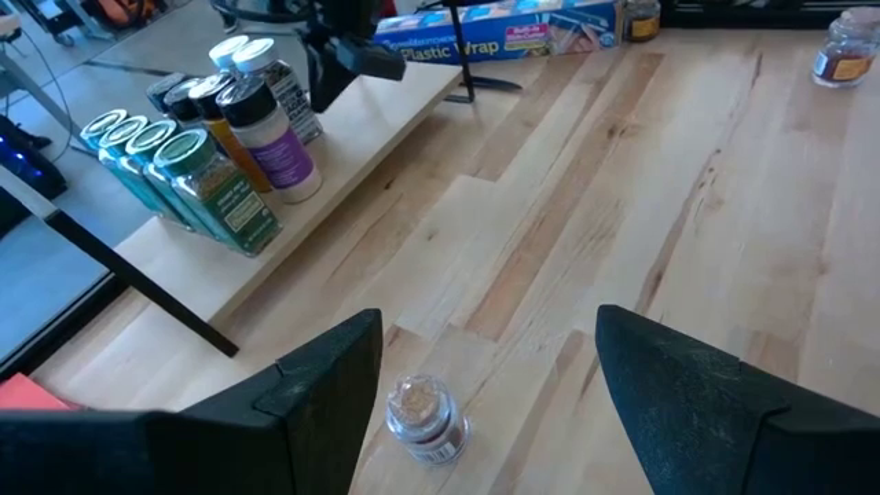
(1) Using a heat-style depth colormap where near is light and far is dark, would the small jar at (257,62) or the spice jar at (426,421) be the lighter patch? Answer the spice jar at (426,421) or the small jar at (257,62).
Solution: the spice jar
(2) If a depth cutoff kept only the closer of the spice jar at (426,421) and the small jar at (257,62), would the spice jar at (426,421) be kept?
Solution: yes
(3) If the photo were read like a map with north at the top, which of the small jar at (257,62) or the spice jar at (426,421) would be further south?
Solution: the spice jar
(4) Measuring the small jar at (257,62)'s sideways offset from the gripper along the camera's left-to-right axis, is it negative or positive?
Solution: negative
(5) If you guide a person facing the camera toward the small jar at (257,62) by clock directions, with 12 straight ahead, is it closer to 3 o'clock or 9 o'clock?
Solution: 3 o'clock
